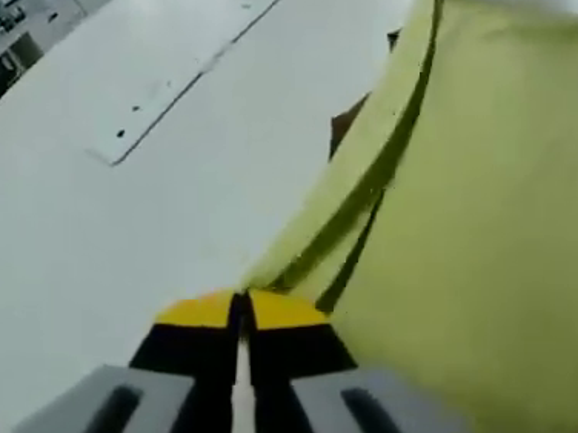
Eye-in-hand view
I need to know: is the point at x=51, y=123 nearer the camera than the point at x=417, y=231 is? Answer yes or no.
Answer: No.
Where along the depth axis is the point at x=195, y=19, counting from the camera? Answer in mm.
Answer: ~376mm.
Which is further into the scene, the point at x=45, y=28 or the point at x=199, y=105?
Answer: The point at x=45, y=28.
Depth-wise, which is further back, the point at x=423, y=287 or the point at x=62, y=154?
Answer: The point at x=62, y=154.
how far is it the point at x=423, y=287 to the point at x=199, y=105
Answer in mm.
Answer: ~228mm.
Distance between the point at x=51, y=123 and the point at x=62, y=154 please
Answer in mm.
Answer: ~102mm.
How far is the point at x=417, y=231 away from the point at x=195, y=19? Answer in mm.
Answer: ~402mm.
